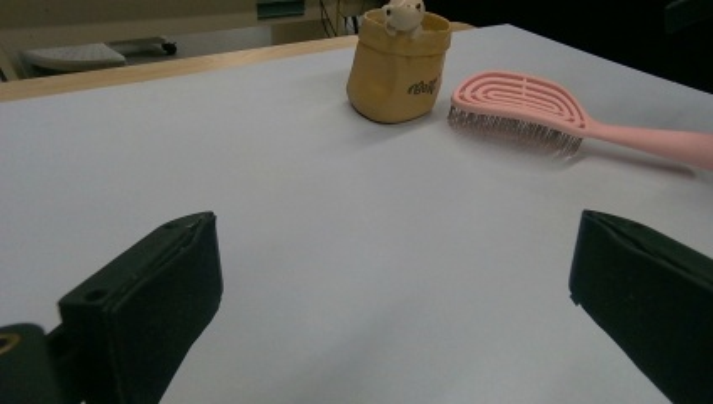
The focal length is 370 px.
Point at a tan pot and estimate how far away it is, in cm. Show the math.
Position in the image: (397, 66)
Opposite edges: (355, 56), (439, 75)
Span in pixels = √((439 − 355)² + (75 − 56)²) = 86 px
Actual span ≈ 7.3 cm
Distance from the camera = focal length × actual span ÷ span in pixels = 370 × 7.3 ÷ 86 = 31.4 cm
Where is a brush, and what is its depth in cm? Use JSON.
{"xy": [513, 106], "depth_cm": 30.0}
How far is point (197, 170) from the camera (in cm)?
24.6
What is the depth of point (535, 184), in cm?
27.7
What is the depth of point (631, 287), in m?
0.073
